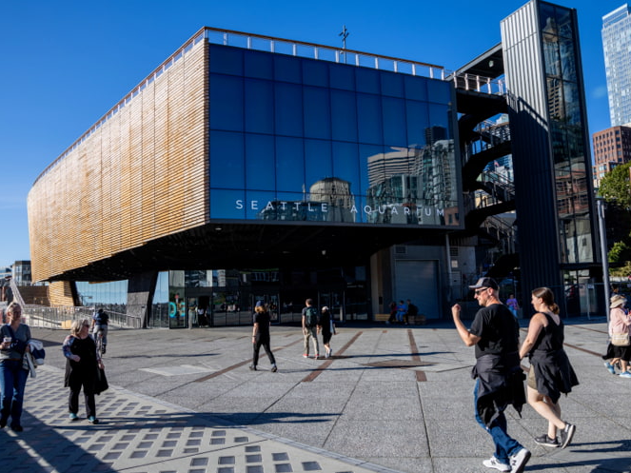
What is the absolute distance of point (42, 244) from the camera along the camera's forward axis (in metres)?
45.1

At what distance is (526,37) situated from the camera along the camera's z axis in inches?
1231

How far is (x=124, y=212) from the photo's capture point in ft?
93.4

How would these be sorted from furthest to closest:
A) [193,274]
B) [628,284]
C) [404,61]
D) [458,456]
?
[628,284], [193,274], [404,61], [458,456]

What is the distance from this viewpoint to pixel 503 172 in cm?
3667

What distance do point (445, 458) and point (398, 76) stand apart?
77.5 feet

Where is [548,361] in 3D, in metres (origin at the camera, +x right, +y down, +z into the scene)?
(2.51, 1.34, 5.50)

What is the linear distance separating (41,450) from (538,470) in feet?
18.3

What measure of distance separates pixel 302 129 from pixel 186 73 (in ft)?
19.2

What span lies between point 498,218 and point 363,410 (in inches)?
1329

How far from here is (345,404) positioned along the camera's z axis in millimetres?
8149

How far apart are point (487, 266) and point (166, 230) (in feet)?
81.4

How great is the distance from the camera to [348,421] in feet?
23.2

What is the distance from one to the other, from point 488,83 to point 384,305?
1531 cm

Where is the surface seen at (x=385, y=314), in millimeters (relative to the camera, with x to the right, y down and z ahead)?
(4276, 4740, 31083)

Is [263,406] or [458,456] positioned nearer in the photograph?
[458,456]

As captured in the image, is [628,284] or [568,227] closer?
[568,227]

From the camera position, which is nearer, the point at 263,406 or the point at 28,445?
the point at 28,445

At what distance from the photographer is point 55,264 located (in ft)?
137

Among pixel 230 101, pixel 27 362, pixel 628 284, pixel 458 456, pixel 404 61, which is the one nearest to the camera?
pixel 458 456

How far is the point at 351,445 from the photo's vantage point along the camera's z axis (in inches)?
235

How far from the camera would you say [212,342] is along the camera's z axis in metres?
20.4

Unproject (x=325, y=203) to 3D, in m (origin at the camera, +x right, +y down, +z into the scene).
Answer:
(0.47, -1.52, 23.28)
